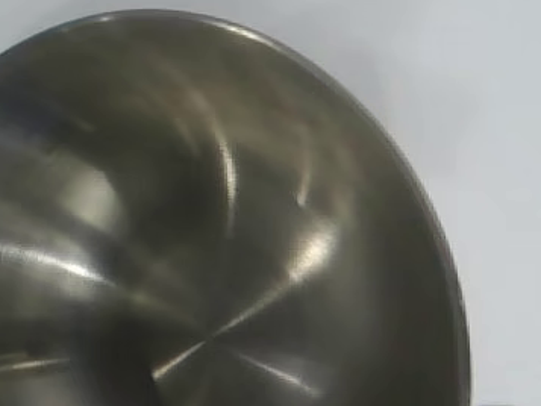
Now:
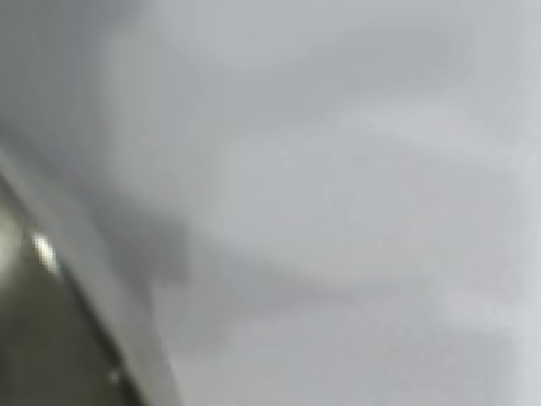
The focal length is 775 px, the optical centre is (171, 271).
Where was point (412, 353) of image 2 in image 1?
[528, 343]
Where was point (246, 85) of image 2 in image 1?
[438, 186]
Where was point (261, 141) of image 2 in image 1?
[444, 217]
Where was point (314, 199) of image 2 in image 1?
[473, 250]
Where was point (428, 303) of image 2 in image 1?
[539, 314]
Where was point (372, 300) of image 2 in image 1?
[505, 310]
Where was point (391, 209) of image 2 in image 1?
[519, 259]
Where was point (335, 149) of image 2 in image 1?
[488, 223]
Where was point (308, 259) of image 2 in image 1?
[467, 284]
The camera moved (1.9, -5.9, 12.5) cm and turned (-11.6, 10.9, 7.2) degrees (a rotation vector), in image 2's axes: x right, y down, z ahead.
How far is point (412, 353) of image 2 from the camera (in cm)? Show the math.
Match in image 1: (528, 343)
Lens distortion: small
With the camera's turn undone = (528, 343) rotated by (11.6, -10.9, -7.2) degrees = (360, 152)
Shift in y = 152 - 353 = -201 px
Pixels from centre = 152 - 271 = -119 px
Depth = (focal length * move down - pixels from centre * move ahead) / shift = (775 * (-5.9) - (-119) * 12.5) / (-201) = (-4572.5 - (-1487.5)) / (-201) = -3085 / (-201) = 15.3 cm
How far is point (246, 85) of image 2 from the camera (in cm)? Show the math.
Match in image 1: (438, 186)
Lens distortion: small
With the camera's turn undone = (438, 186) rotated by (11.6, -10.9, -7.2) degrees = (267, 5)
Shift in y = 5 - 85 = -80 px
Pixels from centre = 5 - 271 = -266 px
Depth = (focal length * move down - pixels from centre * move ahead) / shift = (775 * (-5.9) - (-266) * 12.5) / (-80) = (-4572.5 - (-3325)) / (-80) = -1247.5 / (-80) = 15.6 cm
